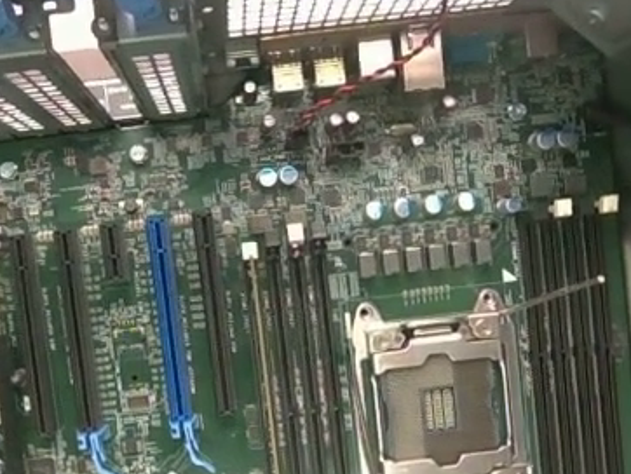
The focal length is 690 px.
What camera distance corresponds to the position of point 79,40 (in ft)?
0.66

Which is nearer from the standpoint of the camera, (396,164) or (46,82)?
(46,82)

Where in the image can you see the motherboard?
(213, 178)

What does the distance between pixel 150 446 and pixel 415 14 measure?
0.711 ft

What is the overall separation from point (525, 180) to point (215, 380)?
0.17 metres

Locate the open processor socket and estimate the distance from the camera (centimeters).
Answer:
[441,406], 31.6 centimeters

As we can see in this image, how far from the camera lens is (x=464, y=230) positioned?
0.32 metres

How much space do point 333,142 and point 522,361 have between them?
0.437ft

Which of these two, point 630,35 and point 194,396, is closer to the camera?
point 630,35

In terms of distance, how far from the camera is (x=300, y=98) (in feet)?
1.03

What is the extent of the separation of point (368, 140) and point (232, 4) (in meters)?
0.10

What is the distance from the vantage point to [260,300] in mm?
308

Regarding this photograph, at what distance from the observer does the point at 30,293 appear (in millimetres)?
292

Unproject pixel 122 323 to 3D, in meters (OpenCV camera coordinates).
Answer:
(-0.087, 0.039, 0.303)

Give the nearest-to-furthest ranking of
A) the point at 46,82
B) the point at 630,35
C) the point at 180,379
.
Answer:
the point at 46,82 < the point at 630,35 < the point at 180,379

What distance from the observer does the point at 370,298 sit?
1.037 ft

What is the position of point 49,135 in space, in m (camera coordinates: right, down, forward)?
(-0.119, -0.046, 0.302)

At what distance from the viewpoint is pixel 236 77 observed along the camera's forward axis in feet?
1.00

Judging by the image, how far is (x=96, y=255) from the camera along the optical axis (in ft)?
0.99
